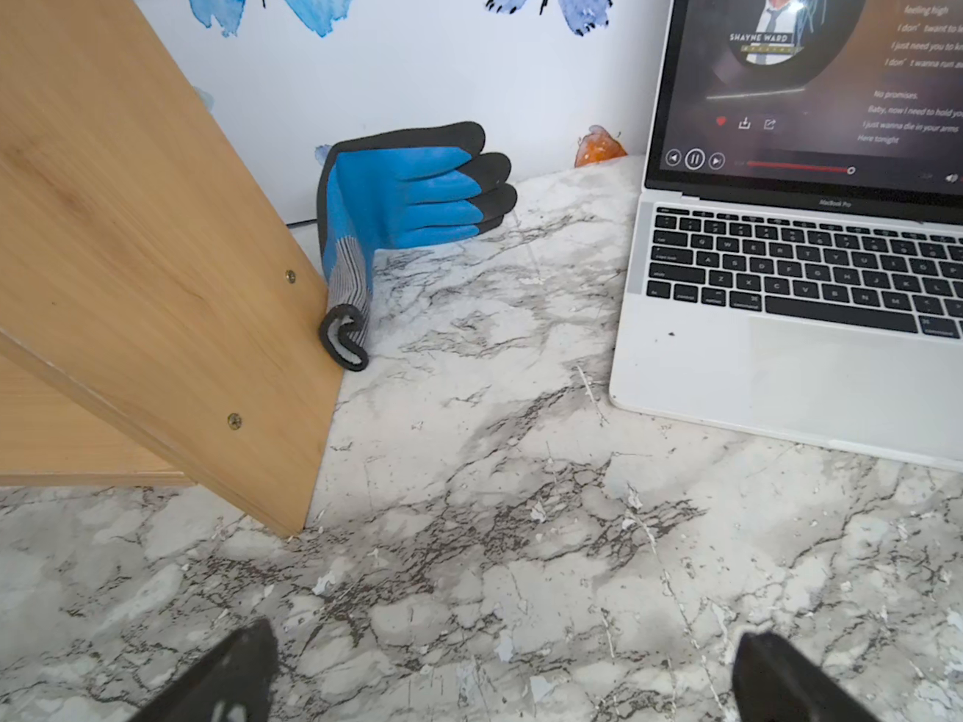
the blue glove at [408, 191] side-to-side offset: Left by 0.070m
tool tip to the blue glove at [408, 191] along axis: 0.329m
